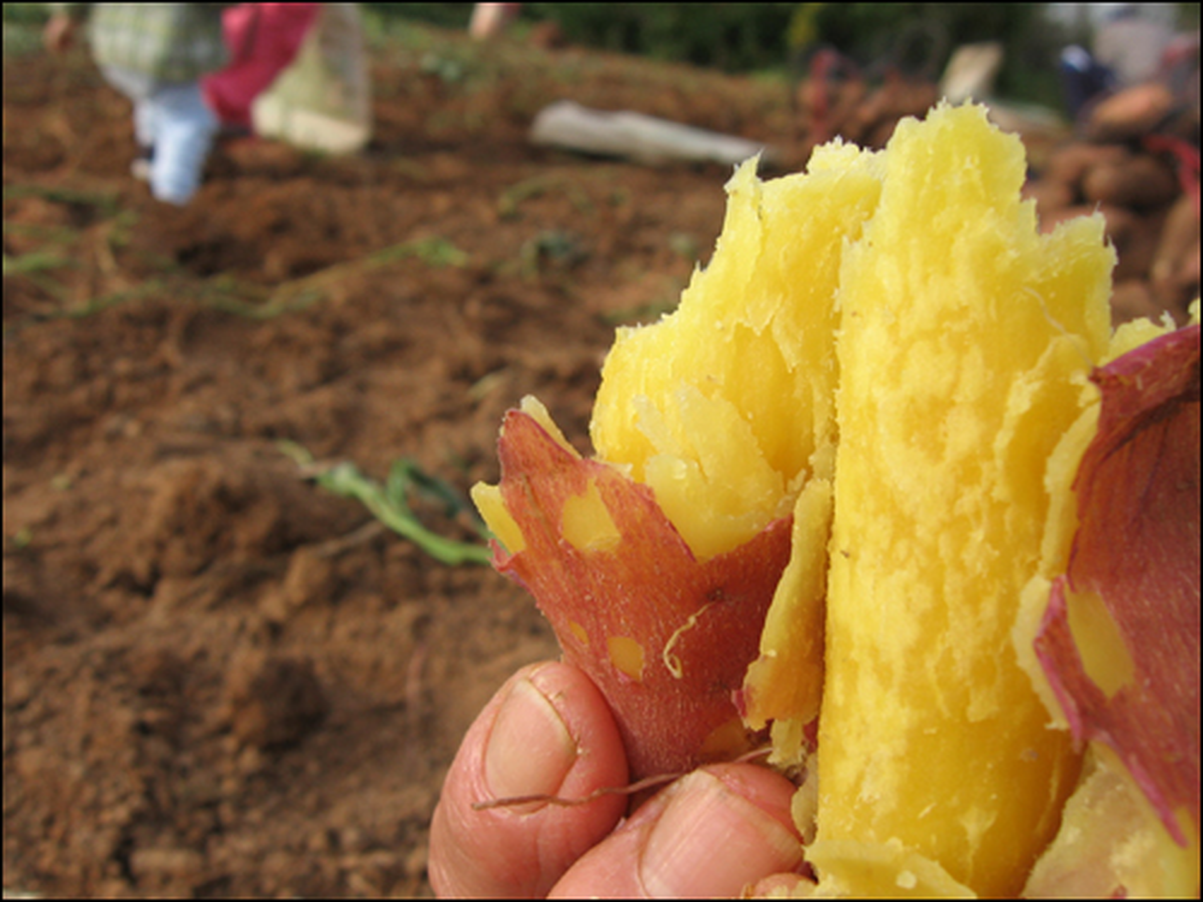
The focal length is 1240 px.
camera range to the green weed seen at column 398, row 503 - 36.3 inches
